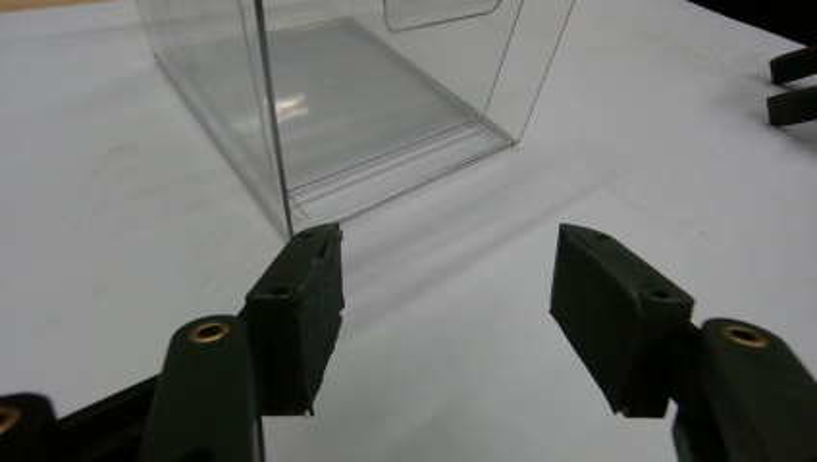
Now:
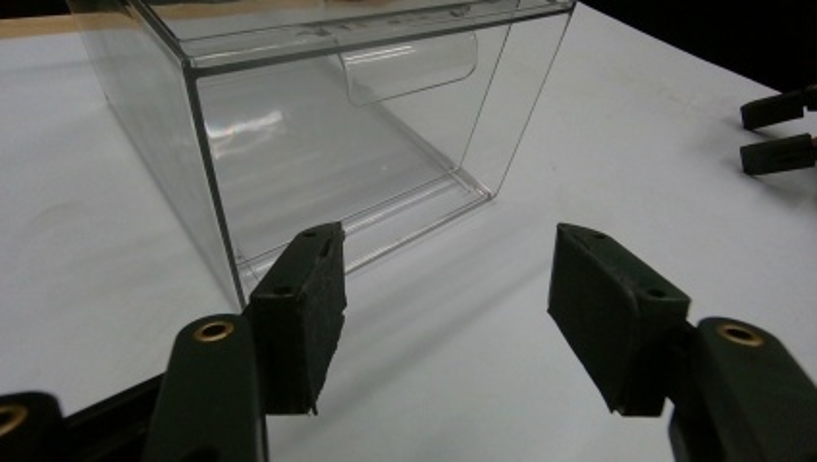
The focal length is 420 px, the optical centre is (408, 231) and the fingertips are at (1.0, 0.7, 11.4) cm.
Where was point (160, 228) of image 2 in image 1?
[210, 166]
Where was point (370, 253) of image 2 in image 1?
[400, 188]
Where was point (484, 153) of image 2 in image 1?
[506, 104]
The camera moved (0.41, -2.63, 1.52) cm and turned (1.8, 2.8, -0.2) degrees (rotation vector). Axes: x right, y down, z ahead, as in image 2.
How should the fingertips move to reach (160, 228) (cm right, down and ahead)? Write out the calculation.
Same point in image 1: (210, 166)
Lens distortion: small
With the camera's turn undone = (210, 166) rotated by (-1.8, -2.8, 0.2) degrees = (185, 177)
Disparity in y = 177 - 228 = -51 px
Pixels from centre = 177 - 231 = -54 px
Depth = (focal length * move down - pixels from centre * move ahead) / disparity = (420 * (-2.63) - (-54) * 1.52) / (-51) = (-1104.6 - (-82.08)) / (-51) = -1022.52 / (-51) = 20.0 cm
Right of the camera = (x - centre x) * depth / focal length = (160 - 408) * 20.0 / 420 = -11.8 cm
Down from the camera = (y - centre y) * depth / focal length = (228 - 231) * 20.0 / 420 = -0.1 cm
Offset = (right, down, depth) - fingertips = (-11.8, -0.1, 20.0) - (1.0, 0.7, 11.4) = (-12.8, -0.8, 8.6) cm
Between the fingers? no
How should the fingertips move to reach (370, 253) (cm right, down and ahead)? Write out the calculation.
Same point in image 1: (400, 188)
Lens distortion: small
With the camera's turn undone = (400, 188) rotated by (-1.8, -2.8, 0.2) degrees = (380, 201)
Disparity in y = 201 - 253 = -52 px
Pixels from centre = 201 - 231 = -30 px
Depth = (focal length * move down - pixels from centre * move ahead) / disparity = (420 * (-2.63) - (-30) * 1.52) / (-52) = (-1104.6 - (-45.6)) / (-52) = -1059 / (-52) = 20.4 cm
Right of the camera = (x - centre x) * depth / focal length = (370 - 408) * 20.4 / 420 = -1.8 cm
Down from the camera = (y - centre y) * depth / focal length = (253 - 231) * 20.4 / 420 = 1.1 cm
Offset = (right, down, depth) - fingertips = (-1.8, 1.1, 20.4) - (1.0, 0.7, 11.4) = (-2.8, 0.4, 9.0) cm
Between the fingers? no
